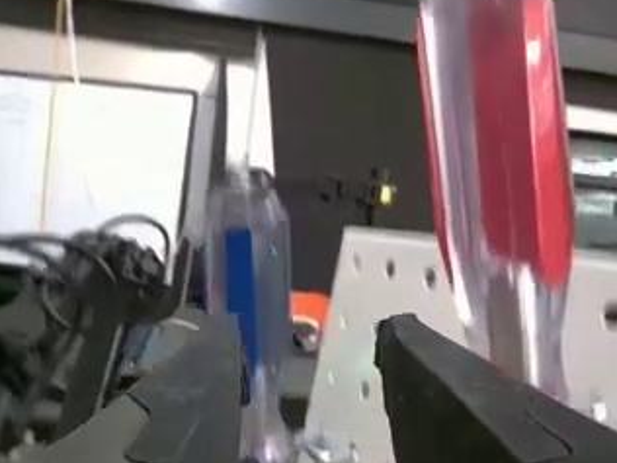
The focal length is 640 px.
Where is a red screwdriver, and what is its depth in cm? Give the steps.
Position in the image: (491, 73)
Edges: (432, 178), (568, 165)
Span in the image = √((568 - 432)² + (178 - 165)²) = 137 px
Physical span ≈ 2.4 cm
Depth = focal length · physical span / span in the image = 640 · 2.4 / 137 = 11.2 cm
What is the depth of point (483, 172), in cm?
11.3
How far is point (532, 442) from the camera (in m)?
0.063
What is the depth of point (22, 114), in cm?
297.4
